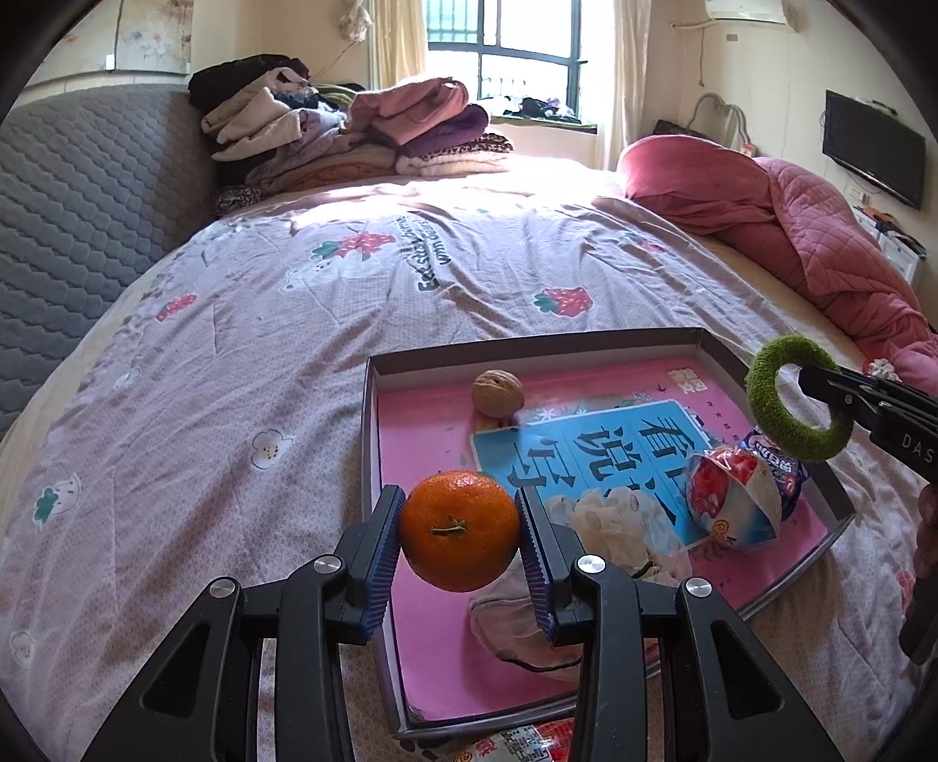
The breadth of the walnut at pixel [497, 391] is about 3.6 centimetres.
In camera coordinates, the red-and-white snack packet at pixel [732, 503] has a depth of 14.0 centimetres.
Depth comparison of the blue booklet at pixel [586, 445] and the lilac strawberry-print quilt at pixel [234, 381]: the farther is the lilac strawberry-print quilt.
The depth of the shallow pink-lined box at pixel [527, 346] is 26.7 centimetres.
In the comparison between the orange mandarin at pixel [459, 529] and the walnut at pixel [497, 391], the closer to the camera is the orange mandarin.
